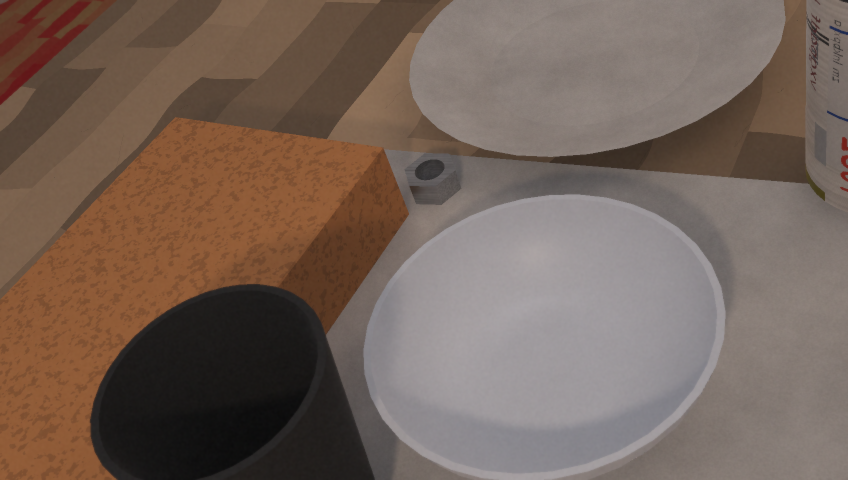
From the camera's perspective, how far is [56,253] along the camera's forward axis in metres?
0.479

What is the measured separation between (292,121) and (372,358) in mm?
252

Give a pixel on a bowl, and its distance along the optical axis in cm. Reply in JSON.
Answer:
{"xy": [545, 339], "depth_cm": 41.2}

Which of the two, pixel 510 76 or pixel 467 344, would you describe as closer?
pixel 467 344

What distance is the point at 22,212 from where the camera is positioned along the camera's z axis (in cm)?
60.5

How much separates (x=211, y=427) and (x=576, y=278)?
0.171 m

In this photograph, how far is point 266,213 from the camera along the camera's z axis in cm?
45.5

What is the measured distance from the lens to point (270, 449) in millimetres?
281

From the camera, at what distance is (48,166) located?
0.636m

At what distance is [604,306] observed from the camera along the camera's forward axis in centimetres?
41.3

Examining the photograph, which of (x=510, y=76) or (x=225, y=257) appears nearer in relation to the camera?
(x=225, y=257)

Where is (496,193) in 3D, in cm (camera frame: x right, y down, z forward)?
(3.8, -2.4, 49.3)

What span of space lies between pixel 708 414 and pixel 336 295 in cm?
18.1

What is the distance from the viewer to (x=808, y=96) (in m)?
0.400

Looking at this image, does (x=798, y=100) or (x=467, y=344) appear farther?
(x=798, y=100)

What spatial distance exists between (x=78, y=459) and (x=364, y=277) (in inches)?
6.33

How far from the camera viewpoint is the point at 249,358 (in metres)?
0.355

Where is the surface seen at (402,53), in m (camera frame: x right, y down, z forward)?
(-0.014, -0.122, 0.615)
